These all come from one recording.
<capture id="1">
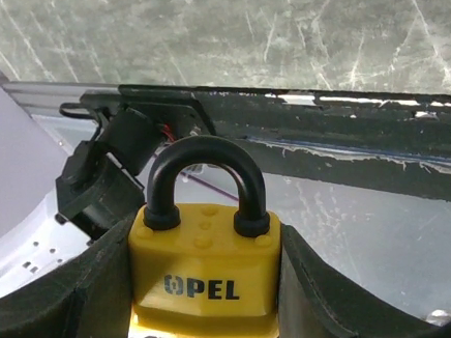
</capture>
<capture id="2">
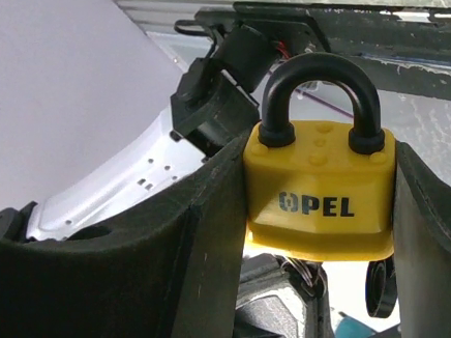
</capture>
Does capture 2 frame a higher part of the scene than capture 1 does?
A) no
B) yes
A
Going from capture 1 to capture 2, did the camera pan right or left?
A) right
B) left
B
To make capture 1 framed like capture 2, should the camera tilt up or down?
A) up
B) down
B
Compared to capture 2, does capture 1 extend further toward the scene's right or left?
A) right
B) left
A
